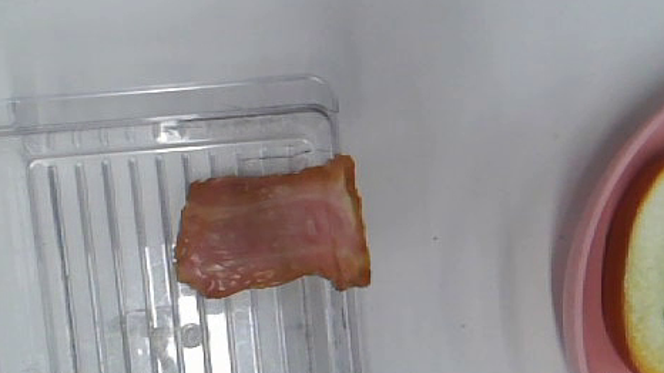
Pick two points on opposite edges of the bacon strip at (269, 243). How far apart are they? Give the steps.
True span ≈ 4.5 cm
Edges: (259, 177), (276, 285)
Span in pixels = √((276 - 259)² + (285 - 177)²) = 109 px
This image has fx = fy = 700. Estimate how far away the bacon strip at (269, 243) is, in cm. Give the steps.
Distance = focal length · true span / span in pixels = 700 · 4.5 / 109 = 28.9 cm
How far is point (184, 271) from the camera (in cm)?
28.9
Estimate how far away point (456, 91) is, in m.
0.296
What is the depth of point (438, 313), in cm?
30.2
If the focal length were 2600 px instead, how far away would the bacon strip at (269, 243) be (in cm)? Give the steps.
Distance = focal length · true span / span in pixels = 2600 · 4.5 / 109 = 107.3 cm
